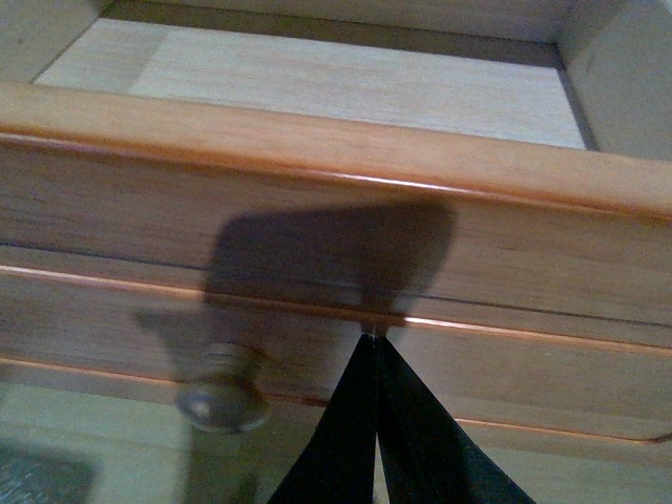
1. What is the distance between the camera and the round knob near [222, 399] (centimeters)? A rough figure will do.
roughly 10 cm
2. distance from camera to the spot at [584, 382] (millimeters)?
roughly 104 mm
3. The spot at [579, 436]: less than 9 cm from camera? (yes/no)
no
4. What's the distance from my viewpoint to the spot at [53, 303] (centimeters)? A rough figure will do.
roughly 10 cm
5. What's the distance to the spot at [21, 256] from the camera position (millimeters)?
roughly 85 mm
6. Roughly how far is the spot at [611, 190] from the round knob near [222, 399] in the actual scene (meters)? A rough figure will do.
roughly 0.09 m
